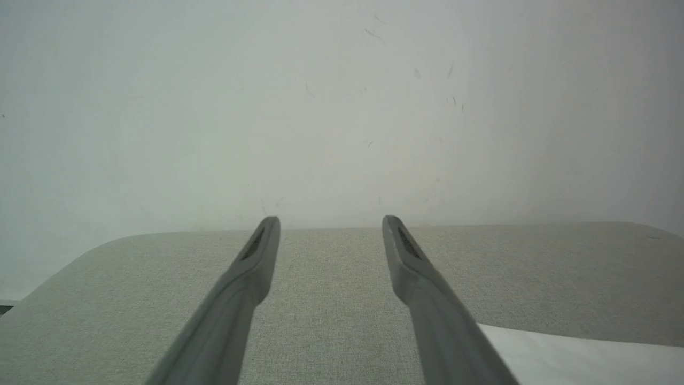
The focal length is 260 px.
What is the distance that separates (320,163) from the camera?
54.8 centimetres

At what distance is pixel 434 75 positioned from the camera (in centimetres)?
48.1

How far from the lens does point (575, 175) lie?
0.57 meters

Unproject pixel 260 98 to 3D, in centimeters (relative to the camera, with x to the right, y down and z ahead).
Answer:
(-14.8, -16.2, 49.2)

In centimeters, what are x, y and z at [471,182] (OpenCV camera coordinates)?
(28.8, -0.6, 57.2)

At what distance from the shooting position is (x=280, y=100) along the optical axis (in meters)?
0.49

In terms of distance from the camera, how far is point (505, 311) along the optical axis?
0.27m

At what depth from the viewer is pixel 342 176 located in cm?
56.0

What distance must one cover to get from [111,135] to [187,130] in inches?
6.23

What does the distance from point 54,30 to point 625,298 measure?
3.080 ft

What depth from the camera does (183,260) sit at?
370mm

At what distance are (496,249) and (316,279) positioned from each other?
0.26m

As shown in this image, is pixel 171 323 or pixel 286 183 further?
pixel 286 183

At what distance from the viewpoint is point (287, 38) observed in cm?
45.2

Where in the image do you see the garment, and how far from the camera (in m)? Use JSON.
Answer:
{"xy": [577, 359], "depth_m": 0.218}

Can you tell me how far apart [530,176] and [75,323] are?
2.591 feet

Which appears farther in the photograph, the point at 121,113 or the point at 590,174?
the point at 590,174

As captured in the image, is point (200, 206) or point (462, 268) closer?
point (462, 268)
